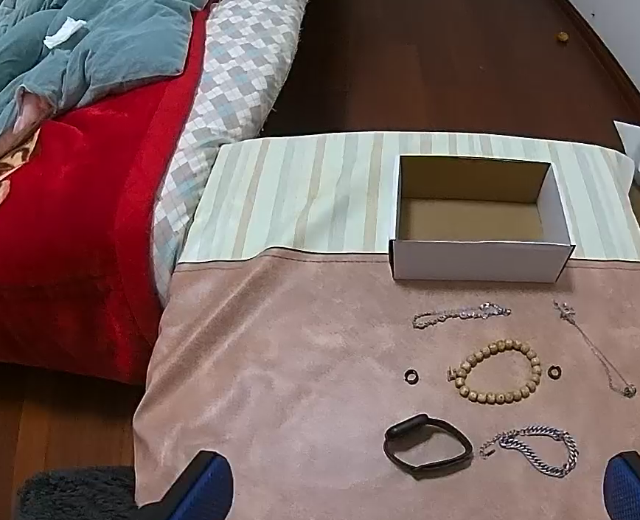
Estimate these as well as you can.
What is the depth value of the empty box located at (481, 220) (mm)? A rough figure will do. 507mm
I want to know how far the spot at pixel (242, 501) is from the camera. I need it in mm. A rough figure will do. 373mm
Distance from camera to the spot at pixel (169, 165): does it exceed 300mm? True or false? True
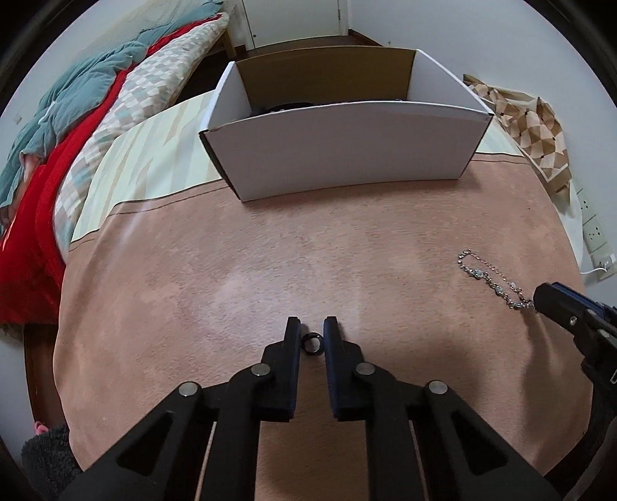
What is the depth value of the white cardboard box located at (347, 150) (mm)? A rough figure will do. 132mm
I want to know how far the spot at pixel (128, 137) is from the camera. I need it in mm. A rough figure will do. 254mm
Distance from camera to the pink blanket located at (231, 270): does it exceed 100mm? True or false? True
